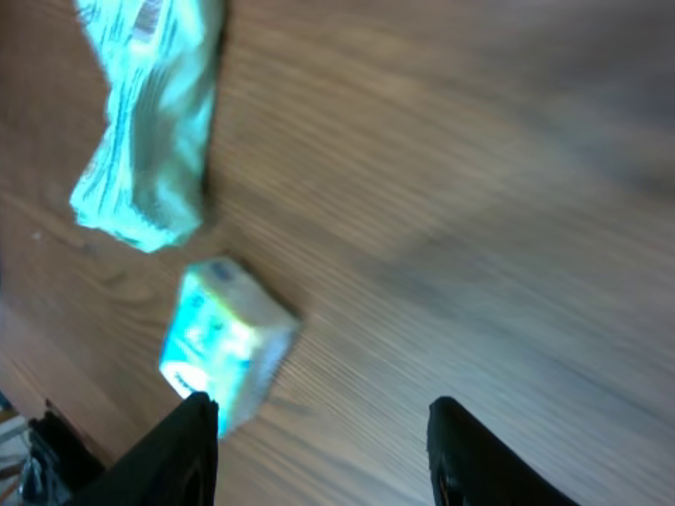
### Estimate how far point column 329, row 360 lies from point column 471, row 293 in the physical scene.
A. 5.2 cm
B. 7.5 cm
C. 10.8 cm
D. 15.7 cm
B

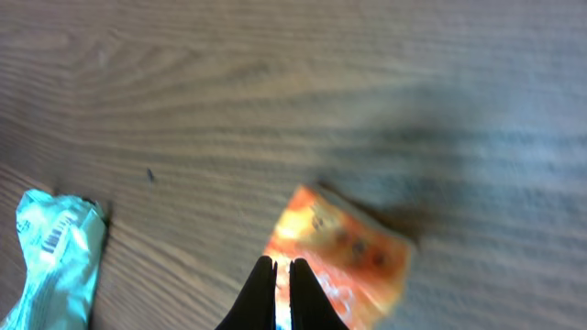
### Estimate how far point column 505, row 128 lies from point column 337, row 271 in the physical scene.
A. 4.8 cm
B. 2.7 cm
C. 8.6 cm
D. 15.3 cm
C

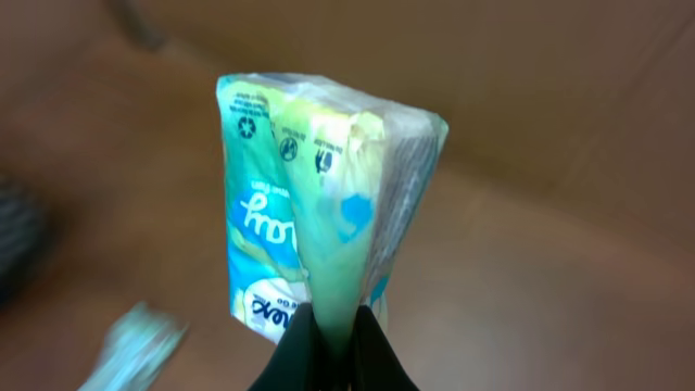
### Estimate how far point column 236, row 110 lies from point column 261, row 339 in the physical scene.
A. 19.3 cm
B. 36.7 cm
B

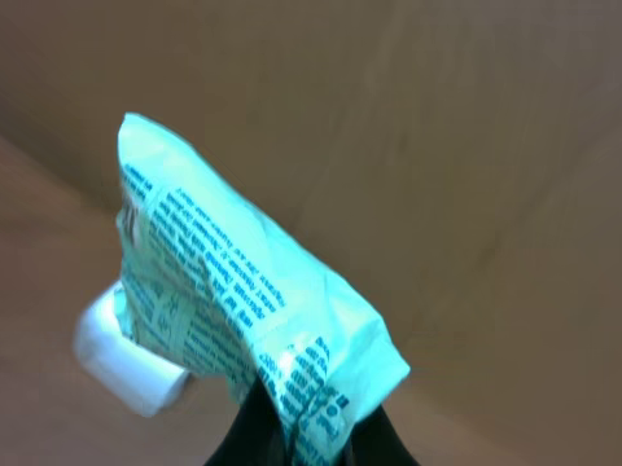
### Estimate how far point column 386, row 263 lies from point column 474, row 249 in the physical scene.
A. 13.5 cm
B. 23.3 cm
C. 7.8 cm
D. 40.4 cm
C

